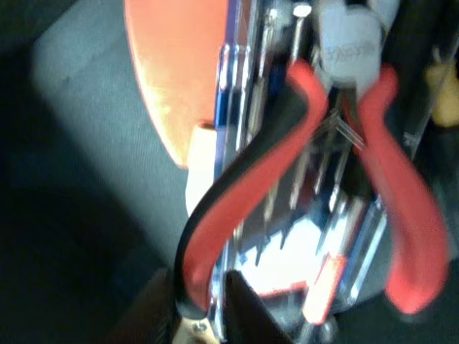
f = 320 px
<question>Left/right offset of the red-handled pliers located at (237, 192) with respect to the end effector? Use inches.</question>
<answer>Estimate: 0.4 inches right.</answer>
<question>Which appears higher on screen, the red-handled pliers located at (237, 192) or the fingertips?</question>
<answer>In the picture, the red-handled pliers located at (237, 192) appears higher than the fingertips.</answer>
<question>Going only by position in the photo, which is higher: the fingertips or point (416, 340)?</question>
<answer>In the photo, the fingertips appear higher than point (416, 340).</answer>
